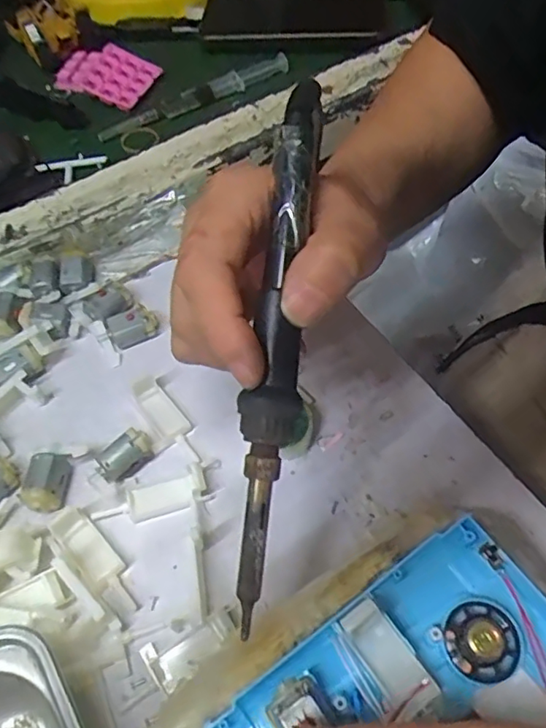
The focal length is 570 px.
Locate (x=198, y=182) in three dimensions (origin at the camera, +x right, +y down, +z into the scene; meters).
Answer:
(-0.055, -0.135, 0.419)

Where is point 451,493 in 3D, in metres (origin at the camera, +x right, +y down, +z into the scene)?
(0.091, 0.066, 0.289)

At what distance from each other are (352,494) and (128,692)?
13.7cm

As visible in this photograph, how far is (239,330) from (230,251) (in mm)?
28

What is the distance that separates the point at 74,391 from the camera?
1.096 feet

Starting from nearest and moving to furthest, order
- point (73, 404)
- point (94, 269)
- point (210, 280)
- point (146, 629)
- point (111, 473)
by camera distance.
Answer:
point (210, 280) < point (146, 629) < point (111, 473) < point (73, 404) < point (94, 269)

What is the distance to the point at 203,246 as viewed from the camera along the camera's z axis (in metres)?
0.188

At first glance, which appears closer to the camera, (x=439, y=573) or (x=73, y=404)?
(x=439, y=573)

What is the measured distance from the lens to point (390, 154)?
29.3cm

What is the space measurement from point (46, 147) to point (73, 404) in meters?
0.242

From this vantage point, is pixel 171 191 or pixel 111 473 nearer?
pixel 111 473

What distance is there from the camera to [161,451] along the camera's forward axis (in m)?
0.308

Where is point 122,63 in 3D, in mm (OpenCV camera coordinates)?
(-127, -256, 480)

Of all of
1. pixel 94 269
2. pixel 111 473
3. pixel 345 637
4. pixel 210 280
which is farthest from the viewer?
pixel 94 269

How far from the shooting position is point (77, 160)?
0.429 meters

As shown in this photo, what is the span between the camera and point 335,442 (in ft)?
1.005

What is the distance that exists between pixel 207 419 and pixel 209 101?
0.291 meters

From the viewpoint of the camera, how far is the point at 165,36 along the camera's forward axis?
21.77 inches

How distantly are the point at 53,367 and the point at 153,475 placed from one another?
9.9 centimetres

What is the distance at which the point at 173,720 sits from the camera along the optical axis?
8.42 inches

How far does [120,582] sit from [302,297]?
6.79 inches

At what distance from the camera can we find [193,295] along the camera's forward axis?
18.6cm

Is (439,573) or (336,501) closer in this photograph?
(439,573)
